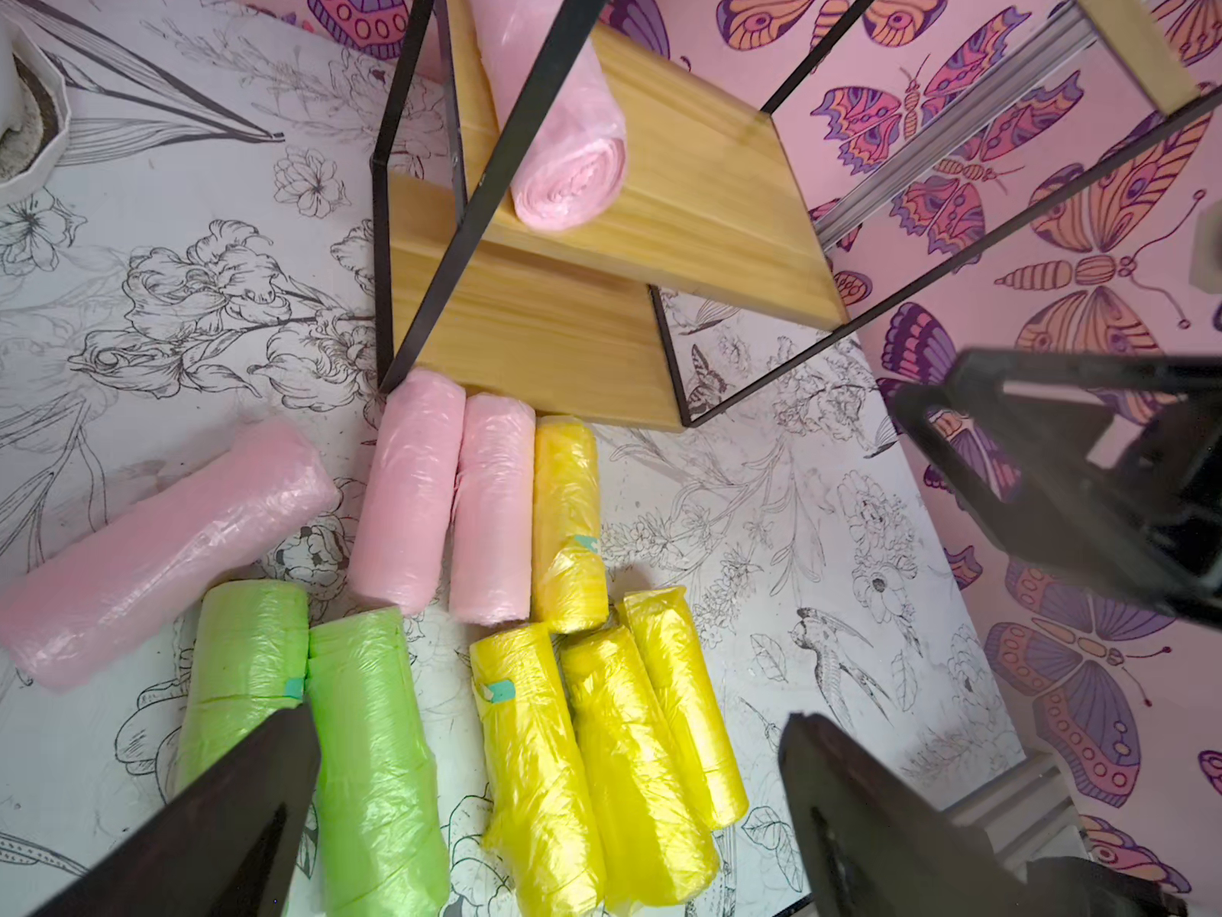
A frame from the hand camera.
From where the camera stands, is the pink roll at column 70, row 616 or the yellow roll at column 544, row 826 closer? The pink roll
depth from camera for the lime green roll at column 249, row 670
Report lengths in m. Roughly is fine. 0.23 metres
How wide should I open the fingers to get around the pink roll at column 70, row 616, in m? Roughly is fine. 0.05 metres
